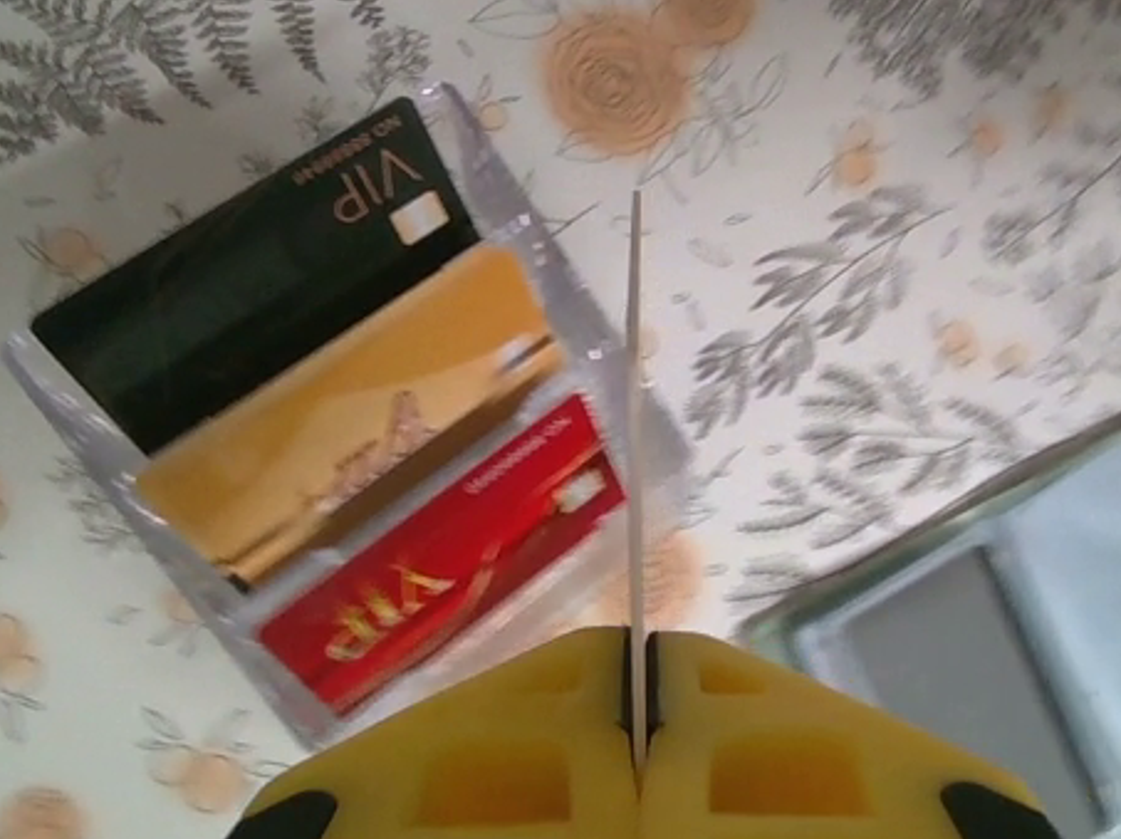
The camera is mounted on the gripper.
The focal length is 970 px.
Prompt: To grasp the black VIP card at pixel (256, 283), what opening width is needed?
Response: I'd estimate 0.035 metres.

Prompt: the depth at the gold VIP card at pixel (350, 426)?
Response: The camera is 0.204 metres from the gold VIP card at pixel (350, 426).

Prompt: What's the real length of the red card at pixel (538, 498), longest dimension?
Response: About 0.083 metres, I think.

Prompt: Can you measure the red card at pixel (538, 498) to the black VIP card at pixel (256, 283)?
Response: They're about 0.079 metres apart.

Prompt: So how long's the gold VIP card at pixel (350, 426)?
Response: Approximately 0.087 metres.

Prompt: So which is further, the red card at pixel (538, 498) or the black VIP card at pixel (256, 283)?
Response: The red card, it's more distant.

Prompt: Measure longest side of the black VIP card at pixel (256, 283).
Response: That's around 0.083 metres.

